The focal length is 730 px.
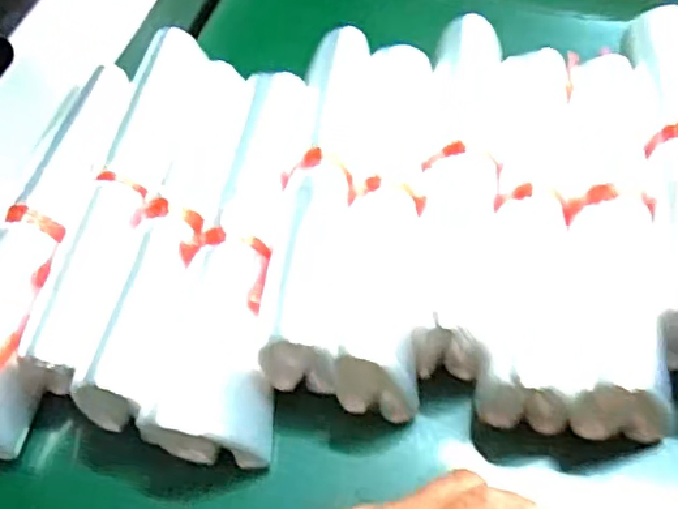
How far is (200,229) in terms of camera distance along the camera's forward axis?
0.369 m

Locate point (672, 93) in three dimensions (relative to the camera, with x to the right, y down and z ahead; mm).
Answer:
(182, -88, 396)

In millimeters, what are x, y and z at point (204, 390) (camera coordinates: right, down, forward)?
(-61, 62, 331)

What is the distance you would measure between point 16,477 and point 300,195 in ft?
0.658

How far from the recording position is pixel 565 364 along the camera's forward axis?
1.039 feet

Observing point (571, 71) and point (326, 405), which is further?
point (571, 71)

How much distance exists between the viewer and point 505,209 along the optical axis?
37.1cm

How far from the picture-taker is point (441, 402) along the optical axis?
1.219 ft

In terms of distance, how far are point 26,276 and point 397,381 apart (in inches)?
7.29

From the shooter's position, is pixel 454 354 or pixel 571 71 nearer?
pixel 454 354

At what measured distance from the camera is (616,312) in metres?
0.332

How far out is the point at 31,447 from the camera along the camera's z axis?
0.380 m

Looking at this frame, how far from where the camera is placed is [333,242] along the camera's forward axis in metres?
0.357

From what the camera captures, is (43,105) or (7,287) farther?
(43,105)

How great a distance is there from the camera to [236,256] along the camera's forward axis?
1.173ft

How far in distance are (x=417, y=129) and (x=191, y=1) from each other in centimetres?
21.6

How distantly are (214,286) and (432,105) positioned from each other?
160 millimetres

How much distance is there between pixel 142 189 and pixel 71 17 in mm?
132

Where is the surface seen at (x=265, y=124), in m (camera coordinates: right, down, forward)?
(-0.040, -0.070, 0.399)

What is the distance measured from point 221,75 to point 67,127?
3.52 inches

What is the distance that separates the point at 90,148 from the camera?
388 millimetres
